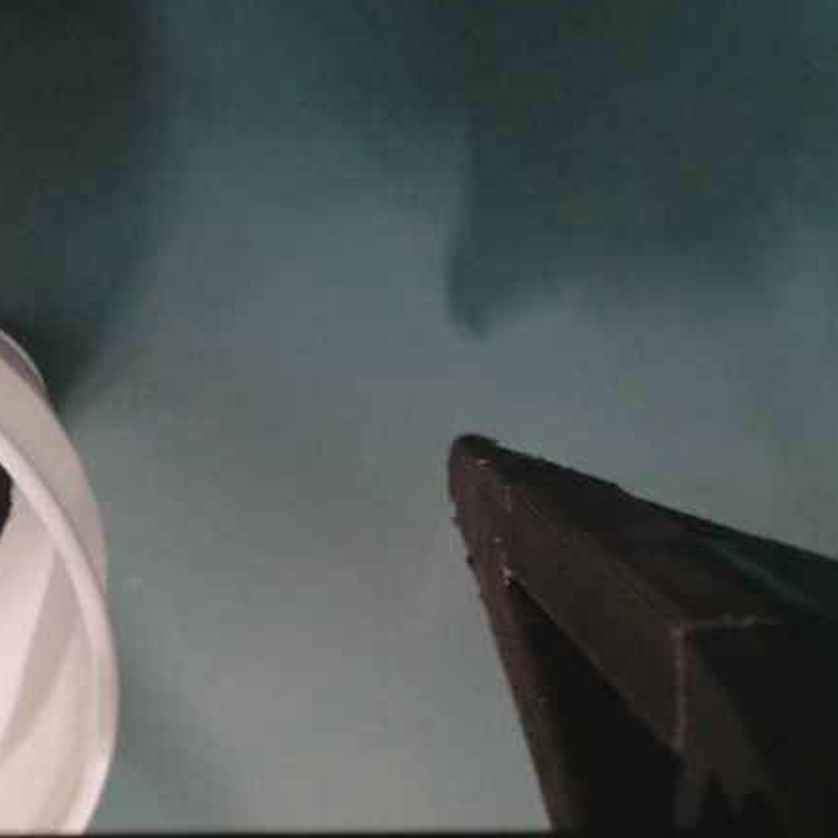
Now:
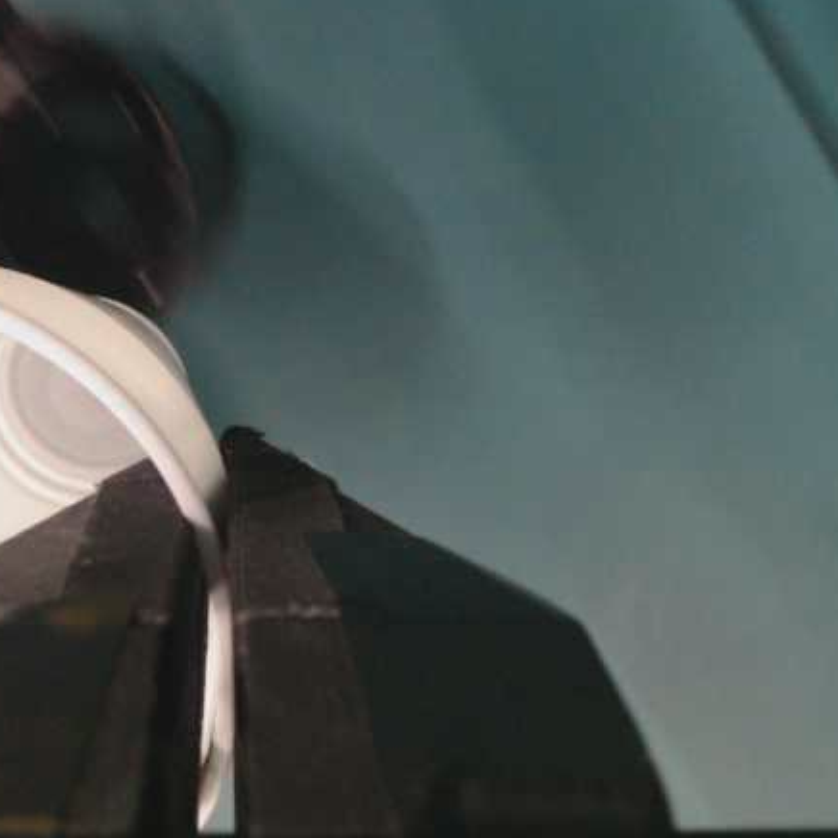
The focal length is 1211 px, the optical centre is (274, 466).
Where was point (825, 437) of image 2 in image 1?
[817, 222]
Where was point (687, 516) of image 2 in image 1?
[586, 360]
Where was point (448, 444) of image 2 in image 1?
[185, 243]
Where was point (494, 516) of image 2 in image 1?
[268, 365]
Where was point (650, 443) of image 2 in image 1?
[527, 235]
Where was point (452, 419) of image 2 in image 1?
[190, 199]
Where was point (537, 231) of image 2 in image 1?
out of view
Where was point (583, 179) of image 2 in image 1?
out of view
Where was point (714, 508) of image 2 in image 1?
[630, 346]
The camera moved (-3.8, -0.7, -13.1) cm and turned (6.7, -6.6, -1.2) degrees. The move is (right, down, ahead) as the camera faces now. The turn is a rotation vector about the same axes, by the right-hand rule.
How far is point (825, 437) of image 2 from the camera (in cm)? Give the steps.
Match in image 1: (817, 222)
Lens distortion: small
Corrected for the turn = (817, 222) rotated by (-6.7, 6.6, 1.2) degrees = (987, 370)
Disparity in x = 987 - 825 = 162 px
Pixels from centre = 987 - 274 = 713 px
Depth = (focal length * move right - pixels from centre * move ahead) / disparity = (1211 * (-3.8) - 713 * (-13.1)) / 162 = (-4601.8 - (-9340.3)) / 162 = 4738.5 / 162 = 29.2 cm
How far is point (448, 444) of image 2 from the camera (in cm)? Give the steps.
Match in image 1: (185, 243)
Lens distortion: small
Corrected for the turn = (185, 243) rotated by (-6.7, 6.6, 1.2) degrees = (328, 387)
Disparity in x = 328 - 448 = -120 px
Pixels from centre = 328 - 274 = 54 px
Depth = (focal length * move right - pixels from centre * move ahead) / disparity = (1211 * (-3.8) - 54 * (-13.1)) / (-120) = (-4601.8 - (-707.4)) / (-120) = -3894.4 / (-120) = 32.5 cm
